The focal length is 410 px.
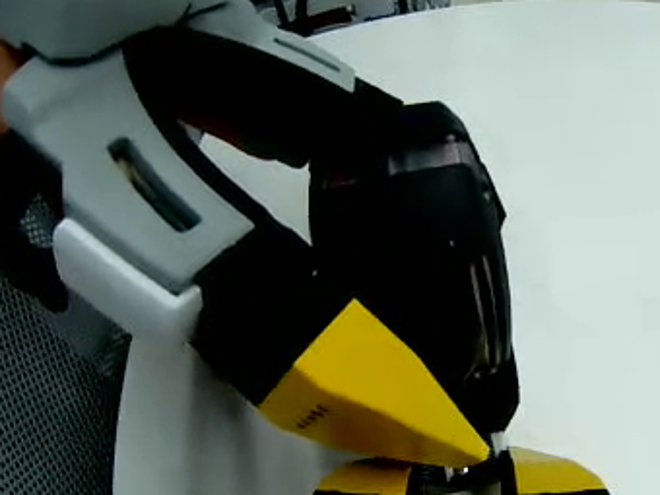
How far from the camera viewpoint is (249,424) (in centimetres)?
14.9

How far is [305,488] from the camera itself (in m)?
0.126

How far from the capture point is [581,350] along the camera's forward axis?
123 mm

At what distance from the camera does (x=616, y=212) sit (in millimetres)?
156

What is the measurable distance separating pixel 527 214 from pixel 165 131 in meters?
0.154

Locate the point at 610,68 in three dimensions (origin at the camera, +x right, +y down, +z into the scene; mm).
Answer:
(203, -143, 240)

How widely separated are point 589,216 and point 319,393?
0.155m

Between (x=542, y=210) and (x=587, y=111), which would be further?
(x=587, y=111)

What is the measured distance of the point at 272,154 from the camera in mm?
148

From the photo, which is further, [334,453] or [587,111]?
[587,111]

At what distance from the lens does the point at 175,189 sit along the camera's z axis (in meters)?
0.074

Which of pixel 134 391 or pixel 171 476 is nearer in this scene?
pixel 171 476

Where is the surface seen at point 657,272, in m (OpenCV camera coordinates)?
(0.131, 0.010, 0.129)

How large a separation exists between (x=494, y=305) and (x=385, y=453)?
39mm

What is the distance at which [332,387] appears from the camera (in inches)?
2.62

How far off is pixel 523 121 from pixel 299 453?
21.2 cm

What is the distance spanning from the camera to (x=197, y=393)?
0.165 metres

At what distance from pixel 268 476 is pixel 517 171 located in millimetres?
180

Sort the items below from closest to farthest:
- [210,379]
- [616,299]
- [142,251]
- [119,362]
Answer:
[142,251] < [616,299] < [210,379] < [119,362]

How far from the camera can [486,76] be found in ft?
0.874

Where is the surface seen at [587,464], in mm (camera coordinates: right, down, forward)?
(76, 70, 98)

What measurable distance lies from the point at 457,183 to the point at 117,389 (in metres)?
0.194

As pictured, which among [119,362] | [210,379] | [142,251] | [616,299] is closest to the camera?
[142,251]
